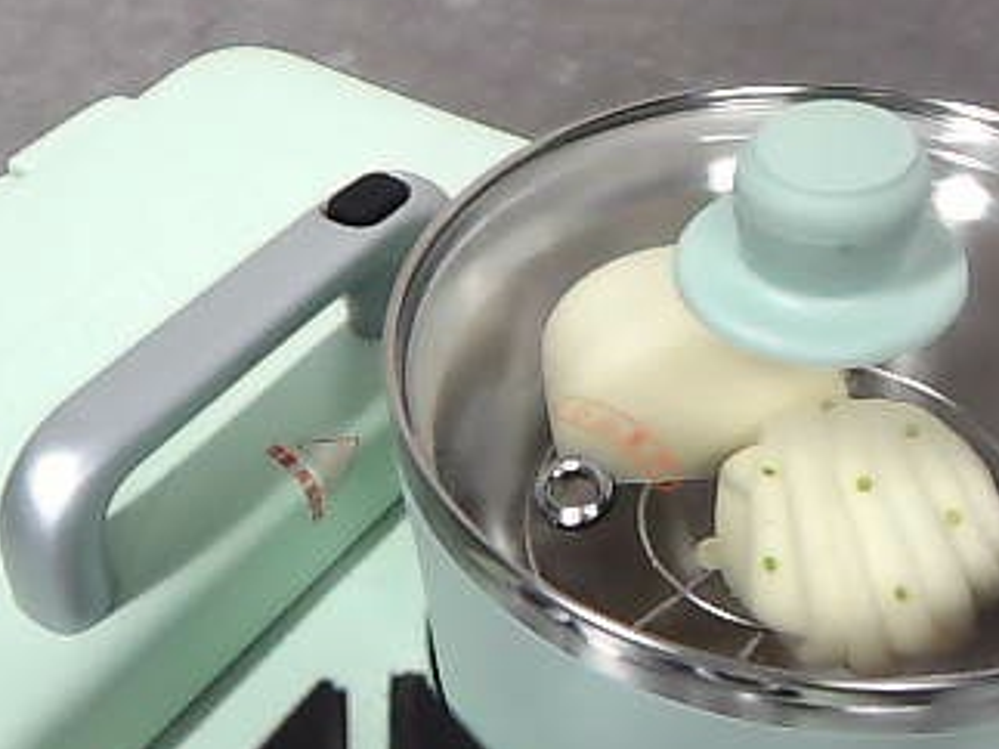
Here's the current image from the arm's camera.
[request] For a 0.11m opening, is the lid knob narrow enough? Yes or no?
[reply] Yes.
